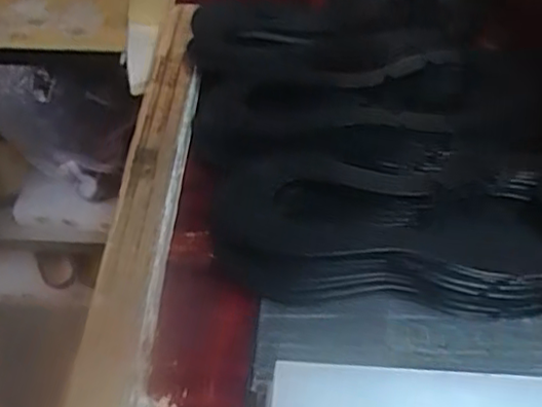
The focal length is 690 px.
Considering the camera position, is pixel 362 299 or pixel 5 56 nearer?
pixel 362 299

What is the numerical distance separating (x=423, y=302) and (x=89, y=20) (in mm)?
723

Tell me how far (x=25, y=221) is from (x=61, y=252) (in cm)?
8.9

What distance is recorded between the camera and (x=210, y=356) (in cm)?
40.2

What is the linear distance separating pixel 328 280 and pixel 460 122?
0.14 m

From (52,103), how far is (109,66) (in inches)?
7.28

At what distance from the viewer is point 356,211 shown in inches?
16.55

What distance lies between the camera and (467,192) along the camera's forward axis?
0.42m

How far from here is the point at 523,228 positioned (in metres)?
0.41

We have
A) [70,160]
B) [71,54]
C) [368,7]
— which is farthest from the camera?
[70,160]

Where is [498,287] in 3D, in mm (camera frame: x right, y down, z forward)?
(126, 46, 385)

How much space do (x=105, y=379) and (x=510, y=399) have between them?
8.28 inches

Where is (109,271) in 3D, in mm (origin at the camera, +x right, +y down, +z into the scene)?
(-99, 42, 422)

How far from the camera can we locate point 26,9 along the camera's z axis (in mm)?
1015

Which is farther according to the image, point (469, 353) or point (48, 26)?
point (48, 26)

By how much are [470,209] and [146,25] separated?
2.137ft

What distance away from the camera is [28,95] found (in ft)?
3.62

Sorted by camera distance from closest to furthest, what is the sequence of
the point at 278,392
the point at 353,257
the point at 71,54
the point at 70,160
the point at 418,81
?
the point at 278,392 < the point at 353,257 < the point at 418,81 < the point at 71,54 < the point at 70,160

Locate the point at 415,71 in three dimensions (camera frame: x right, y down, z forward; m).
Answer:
(0.103, -0.094, 0.496)

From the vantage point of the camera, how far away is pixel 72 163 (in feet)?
3.92

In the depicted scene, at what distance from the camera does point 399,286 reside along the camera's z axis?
0.40 meters

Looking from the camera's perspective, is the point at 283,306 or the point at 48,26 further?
the point at 48,26

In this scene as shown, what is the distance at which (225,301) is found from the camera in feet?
1.36
